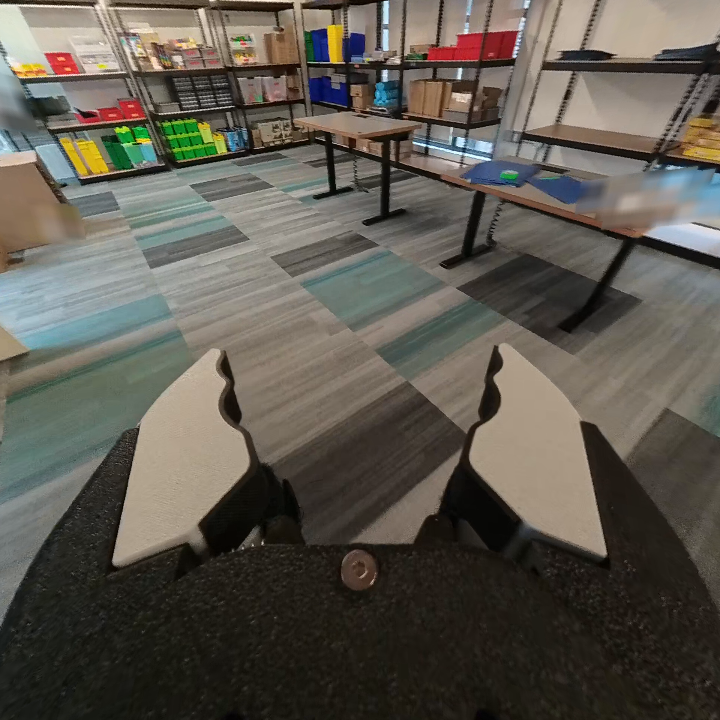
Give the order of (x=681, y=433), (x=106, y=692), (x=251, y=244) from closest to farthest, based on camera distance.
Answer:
(x=106, y=692)
(x=681, y=433)
(x=251, y=244)

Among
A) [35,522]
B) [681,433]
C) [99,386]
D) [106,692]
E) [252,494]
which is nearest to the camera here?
[106,692]

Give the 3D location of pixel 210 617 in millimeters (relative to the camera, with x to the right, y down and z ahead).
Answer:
(-22, 38, 45)

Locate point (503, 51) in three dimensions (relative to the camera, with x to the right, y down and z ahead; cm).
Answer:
(155.7, -334.3, 327.8)

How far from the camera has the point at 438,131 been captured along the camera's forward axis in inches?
180.76

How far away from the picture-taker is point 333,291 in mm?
2353

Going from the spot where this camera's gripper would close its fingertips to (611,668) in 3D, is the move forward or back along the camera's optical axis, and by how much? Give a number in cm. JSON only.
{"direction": "back", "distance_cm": 10.5}

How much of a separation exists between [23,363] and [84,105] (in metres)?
4.968

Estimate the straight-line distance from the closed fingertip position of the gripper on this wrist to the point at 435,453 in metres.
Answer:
1.369

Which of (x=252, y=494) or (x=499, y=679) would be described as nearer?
(x=499, y=679)

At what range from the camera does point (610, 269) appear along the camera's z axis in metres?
1.822

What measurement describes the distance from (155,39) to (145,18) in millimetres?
363

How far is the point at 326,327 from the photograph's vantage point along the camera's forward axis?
205.1 cm

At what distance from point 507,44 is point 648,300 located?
3189mm

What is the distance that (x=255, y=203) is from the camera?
3.746 m

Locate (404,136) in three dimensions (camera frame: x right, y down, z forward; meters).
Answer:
(0.432, -2.175, 2.937)

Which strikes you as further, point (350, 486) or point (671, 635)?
point (350, 486)

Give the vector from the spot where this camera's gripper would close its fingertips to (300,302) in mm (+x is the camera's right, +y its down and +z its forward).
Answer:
(-447, -419, 2112)

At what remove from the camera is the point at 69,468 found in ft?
4.546

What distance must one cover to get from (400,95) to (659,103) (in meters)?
2.862

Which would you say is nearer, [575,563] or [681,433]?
[575,563]

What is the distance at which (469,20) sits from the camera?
362.4 centimetres

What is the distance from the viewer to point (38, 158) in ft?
9.824

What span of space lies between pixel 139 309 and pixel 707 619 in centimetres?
281.1

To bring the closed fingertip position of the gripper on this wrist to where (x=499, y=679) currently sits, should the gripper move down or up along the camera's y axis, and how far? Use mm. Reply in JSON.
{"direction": "down", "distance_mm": 50}

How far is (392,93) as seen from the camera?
4.632m

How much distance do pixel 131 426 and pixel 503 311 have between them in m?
2.347
